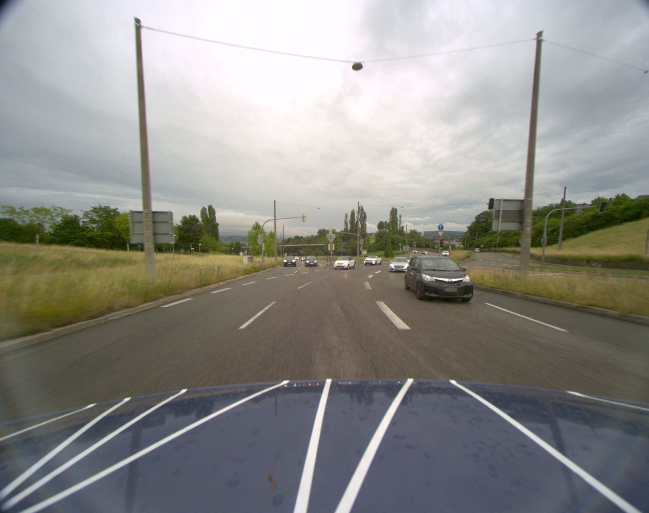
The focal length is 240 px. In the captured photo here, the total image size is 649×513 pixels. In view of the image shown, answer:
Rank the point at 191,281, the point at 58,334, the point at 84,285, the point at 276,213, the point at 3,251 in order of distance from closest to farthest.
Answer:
the point at 58,334
the point at 84,285
the point at 191,281
the point at 3,251
the point at 276,213

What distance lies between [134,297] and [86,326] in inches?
110

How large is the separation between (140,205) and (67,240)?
63.8 m

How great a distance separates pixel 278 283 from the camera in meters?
14.8

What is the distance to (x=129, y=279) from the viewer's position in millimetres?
10017

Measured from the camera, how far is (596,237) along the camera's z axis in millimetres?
38345

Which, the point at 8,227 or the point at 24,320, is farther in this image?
the point at 8,227

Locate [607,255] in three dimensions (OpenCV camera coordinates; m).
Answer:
(31.85, -0.12, 26.46)

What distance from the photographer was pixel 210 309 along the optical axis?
792 cm

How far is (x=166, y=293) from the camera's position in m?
9.32

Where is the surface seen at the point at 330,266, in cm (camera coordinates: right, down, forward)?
(84, 131, 3052)

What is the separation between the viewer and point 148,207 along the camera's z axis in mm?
11202

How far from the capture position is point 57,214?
793 inches

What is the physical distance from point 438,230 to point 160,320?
22727 mm

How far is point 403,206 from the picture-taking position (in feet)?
150

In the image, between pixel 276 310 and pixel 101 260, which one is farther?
pixel 101 260

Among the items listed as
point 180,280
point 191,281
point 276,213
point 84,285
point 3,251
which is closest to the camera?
point 84,285

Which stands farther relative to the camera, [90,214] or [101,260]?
[90,214]

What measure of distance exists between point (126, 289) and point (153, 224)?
3861 mm

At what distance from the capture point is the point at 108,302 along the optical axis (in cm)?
727

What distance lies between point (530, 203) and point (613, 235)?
42447mm

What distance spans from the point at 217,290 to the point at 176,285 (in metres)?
2.62

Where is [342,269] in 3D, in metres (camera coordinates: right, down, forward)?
(2.09, 1.51, 28.01)
